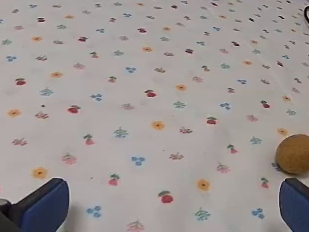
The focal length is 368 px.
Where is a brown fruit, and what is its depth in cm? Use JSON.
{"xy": [296, 154], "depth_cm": 21.3}
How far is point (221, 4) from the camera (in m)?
0.412
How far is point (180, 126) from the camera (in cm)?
23.4
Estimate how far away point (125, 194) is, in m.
0.182
